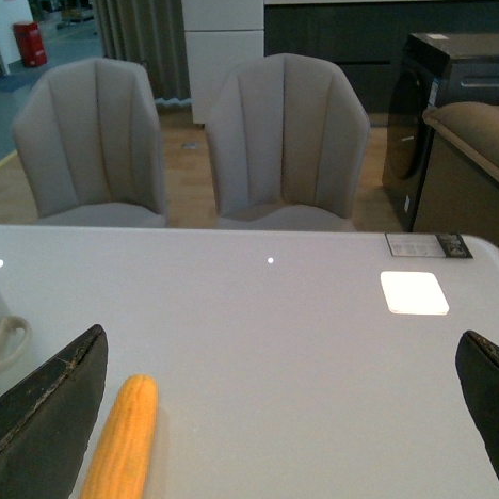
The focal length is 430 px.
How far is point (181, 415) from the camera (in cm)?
46.0
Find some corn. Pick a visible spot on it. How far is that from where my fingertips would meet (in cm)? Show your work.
Where the fingertips would meet: pixel (279, 343), depth ≈ 10.0 cm
Corn: pixel (124, 436), depth ≈ 38.8 cm
Forward = object depth − fingertip depth = 38.8 − 10.0 = 28.8 cm
Right of the fingertips ≈ -12.0 cm
Down from the fingertips ≈ 15.1 cm
Straight-line distance = √(forward² + right² + down²) = √(28.8² + (-12.0)² + 15.1²) = 34.7 cm
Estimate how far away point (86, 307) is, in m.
0.627
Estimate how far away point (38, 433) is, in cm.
7.2
